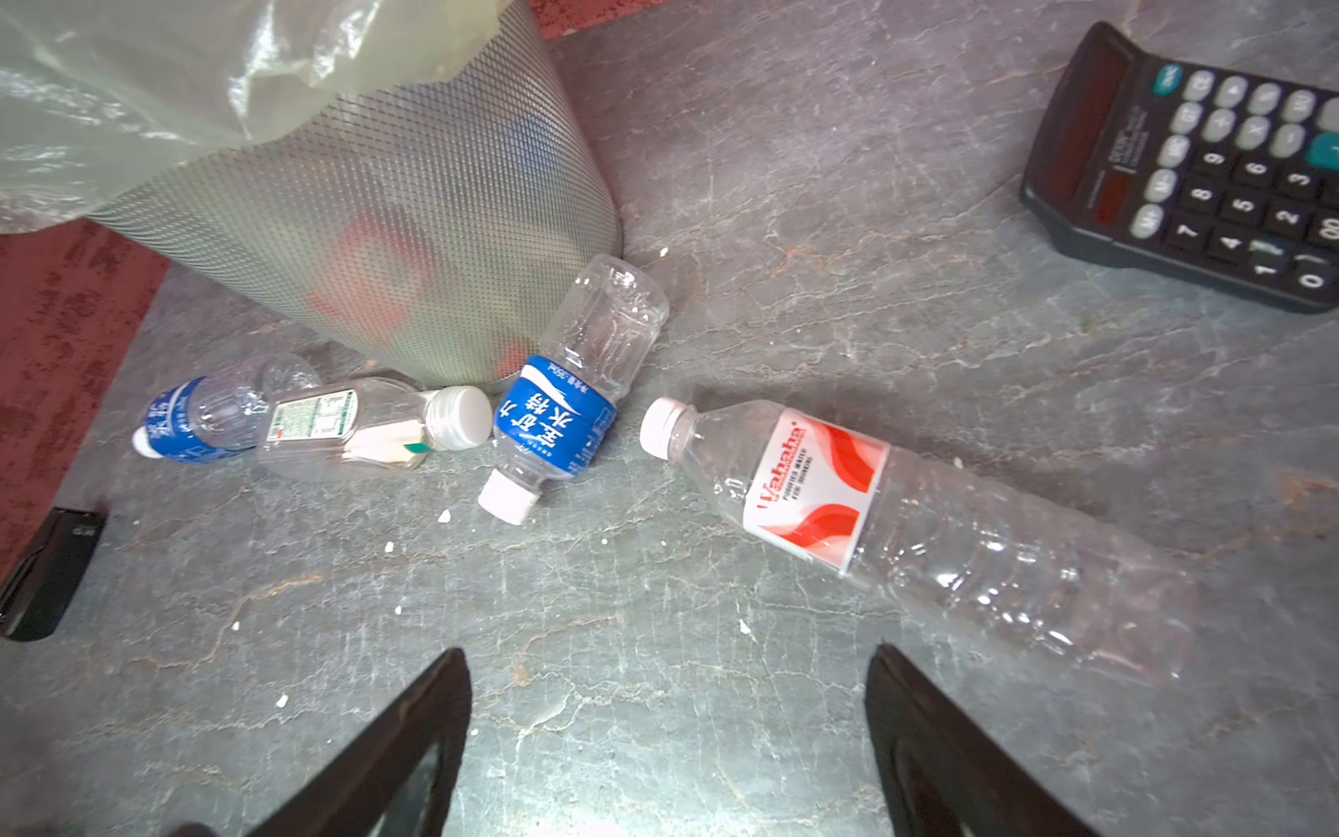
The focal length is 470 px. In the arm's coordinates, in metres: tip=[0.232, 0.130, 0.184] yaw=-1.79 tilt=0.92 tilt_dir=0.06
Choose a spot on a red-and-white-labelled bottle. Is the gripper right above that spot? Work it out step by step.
Red-and-white-labelled bottle: at (869, 499)
Going straight down, the gripper lands at: (768, 642)
Offset right in the picture ≈ 0.055 m
Offset up in the picture ≈ 0.053 m
Picture right, in the arm's axes = (cos(yaw), sin(yaw)) = (cos(-1.79), sin(-1.79)) = (-0.217, -0.976)
Picture up, in the arm's axes = (-sin(yaw), cos(yaw)) = (0.976, -0.217)
Move = offset right × picture right + offset up × picture up = 0.055 × (-0.217, -0.976) + 0.053 × (0.976, -0.217) = (0.040, -0.065) m
Target = tip + move = (0.232, 0.130) + (0.040, -0.065) = (0.272, 0.065) m
Length of the move = √(0.040² + (-0.065)²) = 0.076 m
Lined up (within 0.02 m)? 0.076 ≥ 0.02, so no
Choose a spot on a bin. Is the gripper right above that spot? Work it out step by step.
Bin: at (434, 217)
Going straight down, the gripper lands at: (768, 642)
Offset right in the picture ≈ -0.124 m
Offset up in the picture ≈ 0.178 m
Picture right, in the arm's axes = (cos(yaw), sin(yaw)) = (cos(-1.79), sin(-1.79)) = (-0.217, -0.976)
Picture up, in the arm's axes = (-sin(yaw), cos(yaw)) = (0.976, -0.217)
Move = offset right × picture right + offset up × picture up = -0.124 × (-0.217, -0.976) + 0.178 × (0.976, -0.217) = (0.201, 0.082) m
Target = tip + move = (0.232, 0.130) + (0.201, 0.082) = (0.433, 0.212) m
Length of the move = √(0.201² + 0.082²) = 0.217 m
Lined up (within 0.02 m)? 0.217 ≥ 0.02, so no
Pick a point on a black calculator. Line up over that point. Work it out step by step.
Black calculator: at (1194, 166)
Going straight down, the gripper lands at: (768, 642)
Offset right in the picture ≈ 0.236 m
Offset up in the picture ≈ 0.207 m
Picture right, in the arm's axes = (cos(yaw), sin(yaw)) = (cos(-1.79), sin(-1.79)) = (-0.217, -0.976)
Picture up, in the arm's axes = (-sin(yaw), cos(yaw)) = (0.976, -0.217)
Move = offset right × picture right + offset up × picture up = 0.236 × (-0.217, -0.976) + 0.207 × (0.976, -0.217) = (0.151, -0.275) m
Target = tip + move = (0.232, 0.130) + (0.151, -0.275) = (0.383, -0.145) m
Length of the move = √(0.151² + (-0.275)²) = 0.314 m
Lined up to begin with (within 0.02 m)? 0.314 ≥ 0.02, so no
